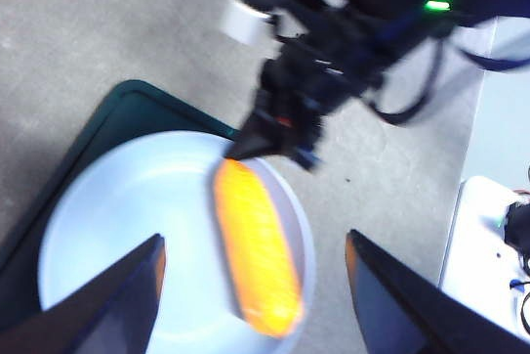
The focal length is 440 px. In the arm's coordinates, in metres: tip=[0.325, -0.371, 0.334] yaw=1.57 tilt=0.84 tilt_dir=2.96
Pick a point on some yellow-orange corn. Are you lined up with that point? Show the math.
Yellow-orange corn: at (264, 273)
Where the gripper would land if lowered vertically: (196, 322)
Gap right in the picture ~ 0.049 m
Gap up in the picture ~ 0.033 m
Picture right, in the arm's axes = (cos(yaw), sin(yaw)) = (cos(1.57), sin(1.57)) = (0.001, 1.000)
Picture up, in the arm's axes = (-sin(yaw), cos(yaw)) = (-1.000, 0.001)
Move = gap right * picture right + gap up * picture up = 0.049 * (0.001, 1.000) + 0.033 * (-1.000, 0.001) = (-0.033, 0.049) m
Goal = tip + move = (0.325, -0.371) + (-0.033, 0.049) = (0.292, -0.322) m
Length of the move = sqrt((-0.033)**2 + 0.049**2) = 0.059 m
Lined up (within 0.02 m)? 0.059 >= 0.02, so no
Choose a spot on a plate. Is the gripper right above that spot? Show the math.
Plate: at (146, 188)
Where the gripper would land if lowered vertically: (196, 322)
Gap right in the picture ~ -0.050 m
Gap up in the picture ~ 0.109 m
Picture right, in the arm's axes = (cos(yaw), sin(yaw)) = (cos(1.57), sin(1.57)) = (0.001, 1.000)
Picture up, in the arm's axes = (-sin(yaw), cos(yaw)) = (-1.000, 0.001)
Move = gap right * picture right + gap up * picture up = -0.050 * (0.001, 1.000) + 0.109 * (-1.000, 0.001) = (-0.109, -0.050) m
Goal = tip + move = (0.325, -0.371) + (-0.109, -0.050) = (0.216, -0.421) m
Length of the move = sqrt((-0.109)**2 + (-0.050)**2) = 0.120 m
Lined up (within 0.02 m)? 0.120 >= 0.02, so no
